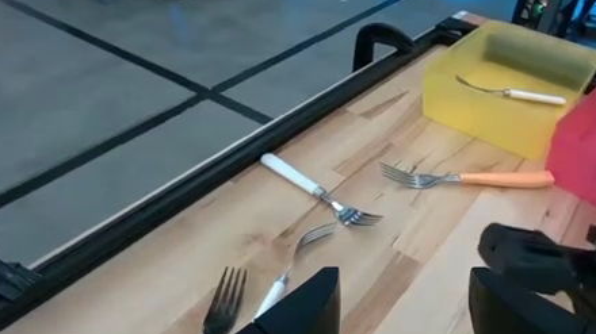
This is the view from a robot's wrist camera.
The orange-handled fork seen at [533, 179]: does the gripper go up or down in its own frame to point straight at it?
Go down.
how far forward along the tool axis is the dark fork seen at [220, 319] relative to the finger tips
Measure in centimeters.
I'd say 20.1 cm.
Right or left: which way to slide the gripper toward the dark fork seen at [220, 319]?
Pretty sure it's left.
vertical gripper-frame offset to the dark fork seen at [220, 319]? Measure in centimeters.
Roughly 14.5 cm down.
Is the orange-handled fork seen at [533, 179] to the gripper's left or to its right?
Should be right.
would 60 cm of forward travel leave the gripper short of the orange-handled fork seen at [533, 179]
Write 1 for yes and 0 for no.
0
